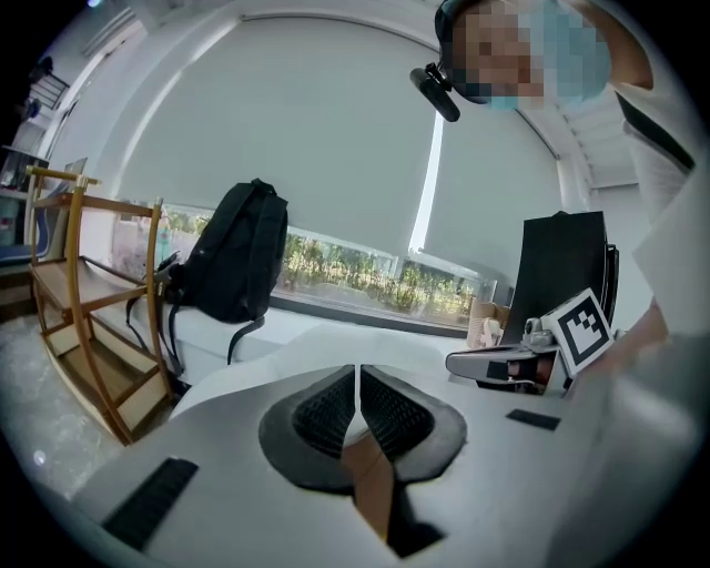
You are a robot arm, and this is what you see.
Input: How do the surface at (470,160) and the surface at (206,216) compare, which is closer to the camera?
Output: From the camera's viewpoint, the closer of the surface at (470,160) and the surface at (206,216) is the surface at (206,216).
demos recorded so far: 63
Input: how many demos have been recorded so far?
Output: 63 demos have been recorded so far.
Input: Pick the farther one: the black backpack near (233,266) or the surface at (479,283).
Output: Of the black backpack near (233,266) and the surface at (479,283), the one sitting further away is the surface at (479,283).
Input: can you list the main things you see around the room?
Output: backpack, wooden rack, window blinds, plants outside, paper cups, a gripper with a square marker, a masked person
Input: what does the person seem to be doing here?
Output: working with hand-held grippers
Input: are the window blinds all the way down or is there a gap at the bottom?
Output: mostly down, with a gap at the bottom
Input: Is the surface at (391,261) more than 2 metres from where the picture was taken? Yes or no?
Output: no
